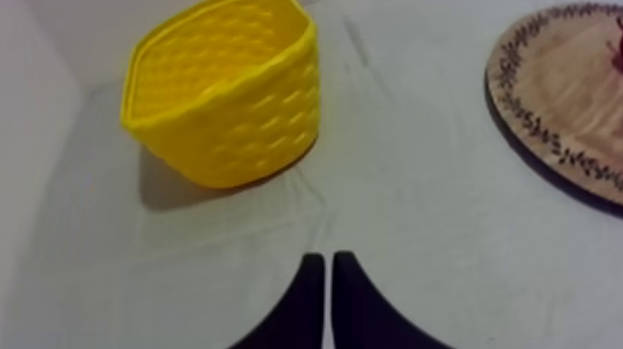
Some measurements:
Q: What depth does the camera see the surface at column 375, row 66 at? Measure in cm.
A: Roughly 48.4 centimeters.
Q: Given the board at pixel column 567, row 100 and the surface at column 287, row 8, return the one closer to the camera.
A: Closer: the board at pixel column 567, row 100
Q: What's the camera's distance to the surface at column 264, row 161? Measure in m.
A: It's about 0.385 meters away.
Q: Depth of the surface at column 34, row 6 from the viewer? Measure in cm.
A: The surface at column 34, row 6 sits about 55.9 centimeters away.
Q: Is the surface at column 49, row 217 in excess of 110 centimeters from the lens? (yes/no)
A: No
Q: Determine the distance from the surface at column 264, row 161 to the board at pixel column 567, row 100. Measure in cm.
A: 29.9 centimeters
